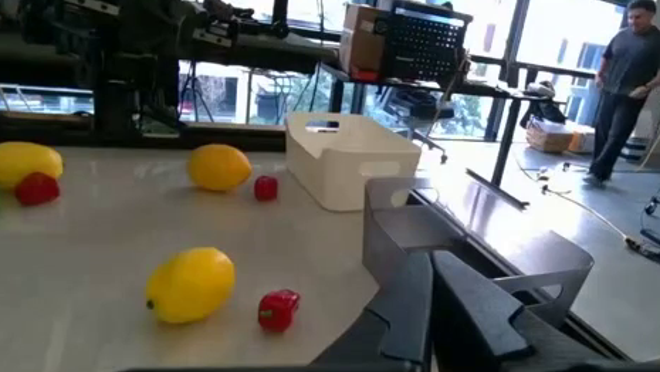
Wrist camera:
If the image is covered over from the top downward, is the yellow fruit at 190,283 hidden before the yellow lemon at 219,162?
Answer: no
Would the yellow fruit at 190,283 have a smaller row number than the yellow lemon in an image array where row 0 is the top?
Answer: no
